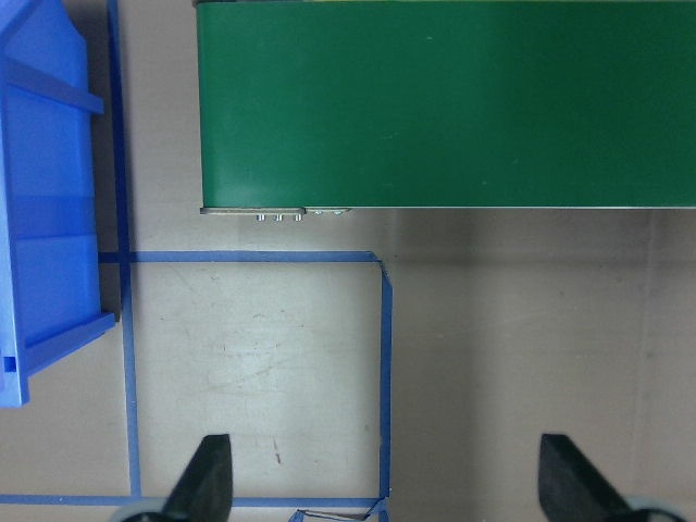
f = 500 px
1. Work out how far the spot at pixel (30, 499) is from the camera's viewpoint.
0.489 m
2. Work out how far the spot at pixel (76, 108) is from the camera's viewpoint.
0.407 m
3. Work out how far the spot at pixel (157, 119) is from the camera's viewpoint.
0.446 m
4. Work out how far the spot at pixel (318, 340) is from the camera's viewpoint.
0.470 m
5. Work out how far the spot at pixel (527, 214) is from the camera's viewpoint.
0.455 m
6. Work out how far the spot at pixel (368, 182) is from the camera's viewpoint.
0.382 m
